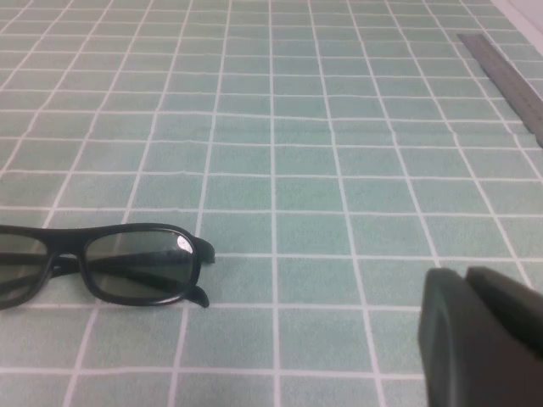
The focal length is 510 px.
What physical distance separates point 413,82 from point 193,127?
8.41 inches

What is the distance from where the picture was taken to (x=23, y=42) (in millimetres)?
522

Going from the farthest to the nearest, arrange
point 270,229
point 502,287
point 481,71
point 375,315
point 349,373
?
point 481,71, point 270,229, point 375,315, point 349,373, point 502,287

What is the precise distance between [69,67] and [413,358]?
0.40 meters

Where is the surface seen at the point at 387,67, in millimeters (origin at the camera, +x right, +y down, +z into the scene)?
(115, -144, 505)

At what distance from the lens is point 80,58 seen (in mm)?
501

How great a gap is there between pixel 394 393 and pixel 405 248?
0.10 metres

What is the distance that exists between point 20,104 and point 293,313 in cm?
30.6

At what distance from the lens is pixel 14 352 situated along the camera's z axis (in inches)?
10.06

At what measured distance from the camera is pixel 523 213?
0.35 meters

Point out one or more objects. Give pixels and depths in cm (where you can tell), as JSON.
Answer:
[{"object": "glasses", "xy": [97, 264]}, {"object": "grey metal strip", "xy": [509, 80], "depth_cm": 49.0}]

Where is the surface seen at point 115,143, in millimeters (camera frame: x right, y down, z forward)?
(-117, -54, 394)

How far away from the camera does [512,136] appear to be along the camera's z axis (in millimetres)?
416

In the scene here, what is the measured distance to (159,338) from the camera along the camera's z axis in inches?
10.37

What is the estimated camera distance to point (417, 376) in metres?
0.25

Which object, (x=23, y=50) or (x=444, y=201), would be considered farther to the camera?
(x=23, y=50)

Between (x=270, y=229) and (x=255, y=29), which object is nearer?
(x=270, y=229)

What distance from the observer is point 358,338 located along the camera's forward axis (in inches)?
10.51
